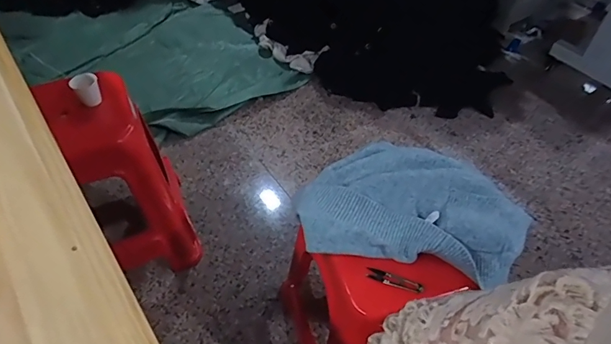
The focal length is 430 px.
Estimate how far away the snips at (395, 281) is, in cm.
75.9
